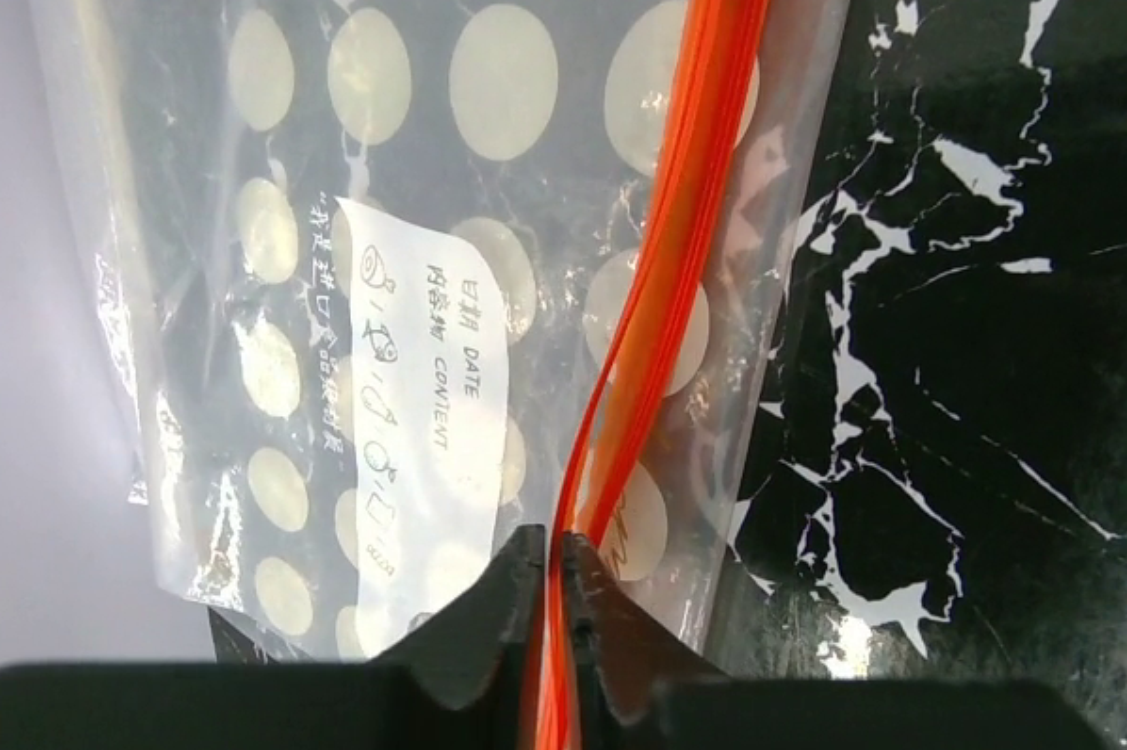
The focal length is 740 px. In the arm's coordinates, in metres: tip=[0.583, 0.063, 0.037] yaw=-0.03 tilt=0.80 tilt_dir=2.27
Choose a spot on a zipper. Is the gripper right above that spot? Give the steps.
Zipper: at (685, 232)
Going straight down, the gripper lands at: (600, 513)
Gap right in the picture ≈ 0.021 m
Gap up in the picture ≈ 0.061 m
Picture right, in the arm's axes = (cos(yaw), sin(yaw)) = (cos(-0.03), sin(-0.03)) = (1.000, -0.030)
Picture up, in the arm's axes = (-sin(yaw), cos(yaw)) = (0.030, 1.000)
Move = gap right × picture right + gap up × picture up = 0.021 × (1.000, -0.030) + 0.061 × (0.030, 1.000) = (0.023, 0.060) m
New position = tip + move = (0.583, 0.063) + (0.023, 0.060) = (0.606, 0.123) m
Distance to move = √(0.023² + 0.060²) = 0.064 m
Lined up (within 0.02 m)? 0.064 ≥ 0.02, so no
